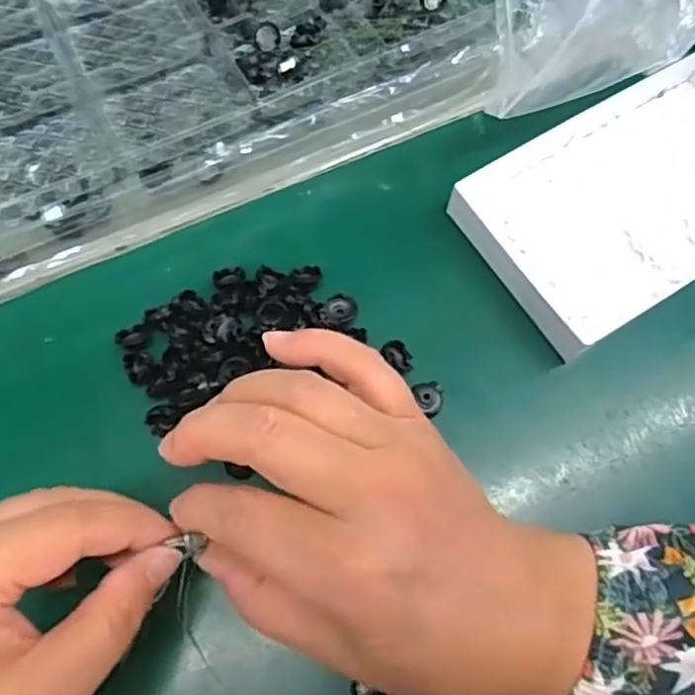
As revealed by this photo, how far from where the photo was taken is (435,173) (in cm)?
35.6

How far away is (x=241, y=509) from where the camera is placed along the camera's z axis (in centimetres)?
20.4

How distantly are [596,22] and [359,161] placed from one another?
136mm

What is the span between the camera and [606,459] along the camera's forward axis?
310 mm

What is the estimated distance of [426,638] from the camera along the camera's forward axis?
19.7 cm

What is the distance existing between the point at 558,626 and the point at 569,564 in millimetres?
22

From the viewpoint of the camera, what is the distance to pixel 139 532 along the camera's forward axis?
0.225m

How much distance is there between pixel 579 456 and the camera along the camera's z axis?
1.016 ft

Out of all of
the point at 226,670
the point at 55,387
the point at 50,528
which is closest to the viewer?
the point at 50,528

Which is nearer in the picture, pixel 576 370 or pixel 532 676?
pixel 532 676

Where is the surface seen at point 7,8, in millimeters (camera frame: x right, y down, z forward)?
(-191, -190, 348)

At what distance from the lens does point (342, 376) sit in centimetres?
22.7

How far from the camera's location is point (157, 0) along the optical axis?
352 millimetres

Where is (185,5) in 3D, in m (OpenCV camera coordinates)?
(-0.090, -0.191, 0.349)

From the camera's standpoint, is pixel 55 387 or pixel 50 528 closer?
pixel 50 528

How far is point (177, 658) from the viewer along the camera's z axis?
27.8 cm

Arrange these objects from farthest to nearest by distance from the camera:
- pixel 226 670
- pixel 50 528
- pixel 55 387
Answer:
1. pixel 55 387
2. pixel 226 670
3. pixel 50 528

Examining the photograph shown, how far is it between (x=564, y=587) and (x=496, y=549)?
0.090 feet

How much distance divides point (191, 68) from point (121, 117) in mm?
45

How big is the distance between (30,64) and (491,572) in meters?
0.327

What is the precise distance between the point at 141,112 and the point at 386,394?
0.667 feet

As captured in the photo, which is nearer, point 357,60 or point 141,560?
point 141,560

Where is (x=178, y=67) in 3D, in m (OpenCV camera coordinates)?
(-0.089, -0.147, 0.333)
